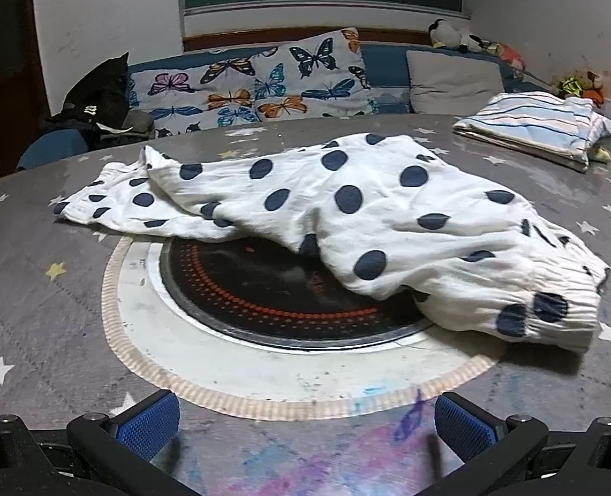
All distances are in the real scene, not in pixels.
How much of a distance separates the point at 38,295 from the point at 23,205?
0.23 metres

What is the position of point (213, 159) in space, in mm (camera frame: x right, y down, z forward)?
(-106, -105, 450)

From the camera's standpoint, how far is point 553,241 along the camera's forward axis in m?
0.21

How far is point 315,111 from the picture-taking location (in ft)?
5.97

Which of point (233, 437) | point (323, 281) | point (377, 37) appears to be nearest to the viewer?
point (233, 437)

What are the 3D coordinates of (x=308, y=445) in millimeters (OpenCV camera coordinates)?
(1, 82, 152)

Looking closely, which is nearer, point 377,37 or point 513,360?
point 513,360

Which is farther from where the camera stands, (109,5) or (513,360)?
(109,5)

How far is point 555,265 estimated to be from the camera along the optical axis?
181 mm

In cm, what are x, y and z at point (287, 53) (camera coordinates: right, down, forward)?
(-8.6, -95.4, 178.5)

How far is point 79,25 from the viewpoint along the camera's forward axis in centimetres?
160.6

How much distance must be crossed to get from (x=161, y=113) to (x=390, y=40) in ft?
4.96

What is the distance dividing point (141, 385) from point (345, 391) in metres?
0.10

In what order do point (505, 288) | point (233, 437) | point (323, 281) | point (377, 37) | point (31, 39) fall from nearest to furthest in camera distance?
point (233, 437) < point (505, 288) < point (323, 281) < point (31, 39) < point (377, 37)

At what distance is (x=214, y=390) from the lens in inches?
7.06

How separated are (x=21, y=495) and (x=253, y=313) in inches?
7.24

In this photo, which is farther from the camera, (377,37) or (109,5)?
(377,37)

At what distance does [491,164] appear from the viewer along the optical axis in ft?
1.43

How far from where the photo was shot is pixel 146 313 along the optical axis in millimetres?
231

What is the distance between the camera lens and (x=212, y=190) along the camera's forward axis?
0.32m

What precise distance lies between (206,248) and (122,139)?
135.6cm

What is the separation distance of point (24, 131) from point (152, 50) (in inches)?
34.96

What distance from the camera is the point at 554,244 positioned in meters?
0.21
